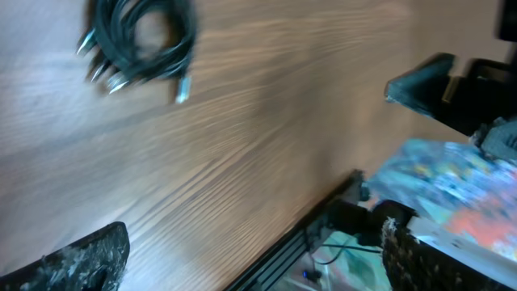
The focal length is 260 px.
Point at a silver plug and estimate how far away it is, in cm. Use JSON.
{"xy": [89, 41], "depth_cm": 24.9}
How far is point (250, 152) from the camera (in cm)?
40.7
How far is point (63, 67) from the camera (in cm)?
23.8
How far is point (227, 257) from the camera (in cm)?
40.3
